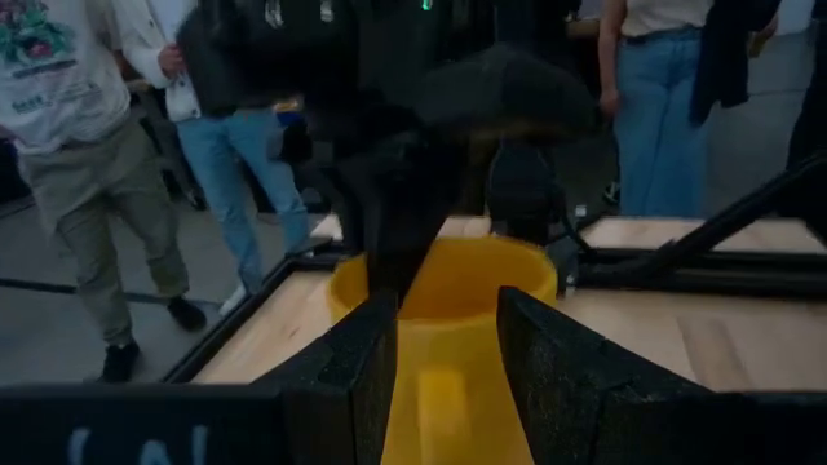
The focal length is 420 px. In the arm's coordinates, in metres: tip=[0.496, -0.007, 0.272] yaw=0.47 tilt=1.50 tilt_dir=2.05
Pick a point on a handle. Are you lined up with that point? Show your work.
Handle: at (443, 412)
Where the gripper would land, going straight down: (463, 399)
Error right in the picture: about -0.006 m
Error up in the picture: about -0.004 m
Picture right, in the arm's axes = (cos(yaw), sin(yaw)) = (cos(0.47), sin(0.47)) = (0.892, 0.453)
Picture up, in the arm's axes = (-sin(yaw), cos(yaw)) = (-0.453, 0.892)
Move = error right * picture right + error up * picture up = -0.006 * (0.892, 0.453) + (-0.004) * (-0.453, 0.892) = (-0.004, -0.006) m
New position = tip + move = (0.496, -0.007) + (-0.004, -0.006) = (0.492, -0.013) m
Distance to move = sqrt((-0.004)^2 + (-0.006)^2) = 0.007 m
Lined up (within 0.02 m)? 0.007 < 0.02, so yes
